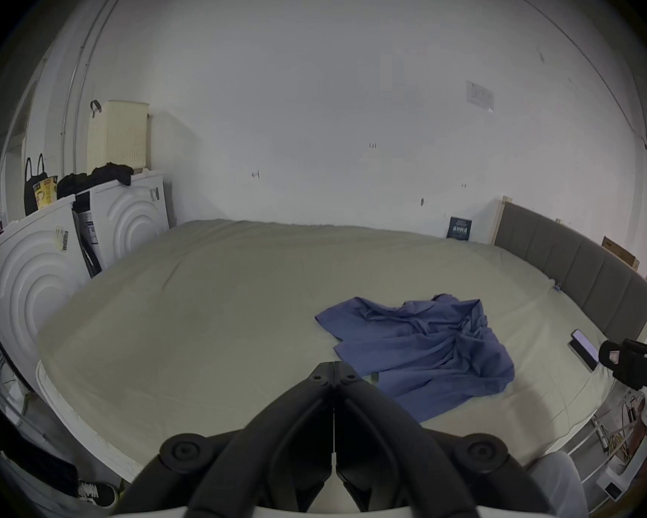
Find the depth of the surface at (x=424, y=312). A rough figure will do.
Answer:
421 mm
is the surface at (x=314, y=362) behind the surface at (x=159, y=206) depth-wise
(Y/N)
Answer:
N
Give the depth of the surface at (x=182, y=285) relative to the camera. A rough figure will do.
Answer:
531 mm
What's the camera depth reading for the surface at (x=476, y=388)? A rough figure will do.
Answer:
276 mm
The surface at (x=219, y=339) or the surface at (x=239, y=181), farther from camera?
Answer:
the surface at (x=239, y=181)
